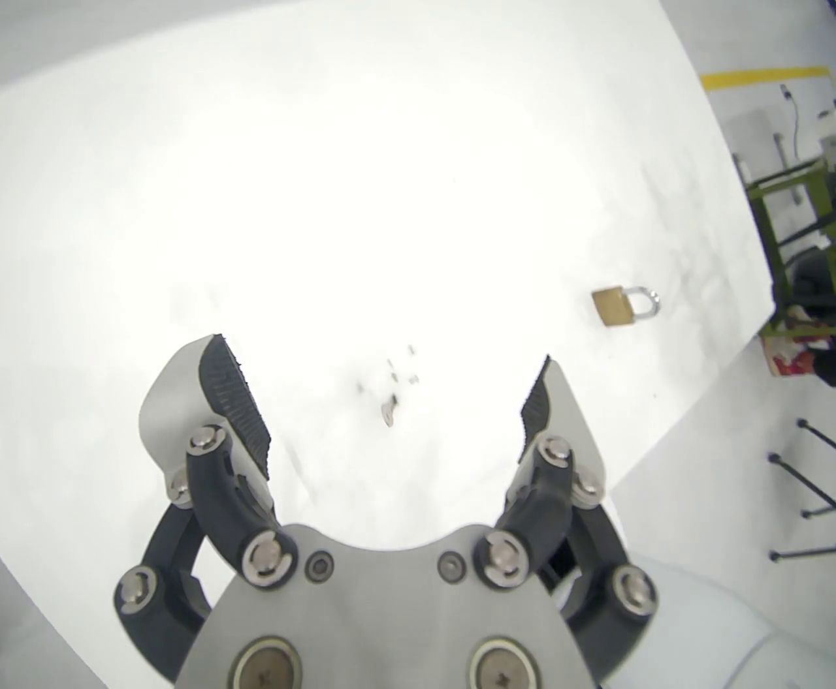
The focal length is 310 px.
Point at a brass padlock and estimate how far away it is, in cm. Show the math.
Pixel: (614, 305)
Endpoints: (624, 287), (630, 323)
Apparent span = √((630 − 624)² + (323 − 287)²) = 36 px
Real span ≈ 3.9 cm
Depth = focal length × real span ÷ apparent span = 310 × 3.9 ÷ 36 = 33.6 cm
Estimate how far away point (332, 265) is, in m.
0.257
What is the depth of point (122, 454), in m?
0.204
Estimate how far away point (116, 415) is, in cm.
20.4
